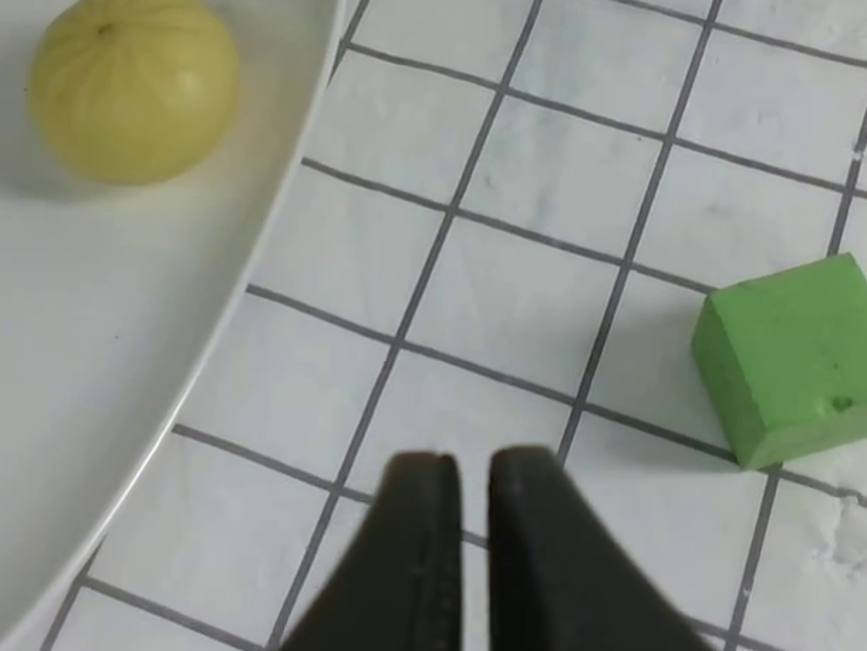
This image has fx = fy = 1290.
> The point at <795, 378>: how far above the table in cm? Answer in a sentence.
It's 3.5 centimetres up.
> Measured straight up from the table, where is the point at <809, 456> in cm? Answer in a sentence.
It's 0.0 centimetres up.
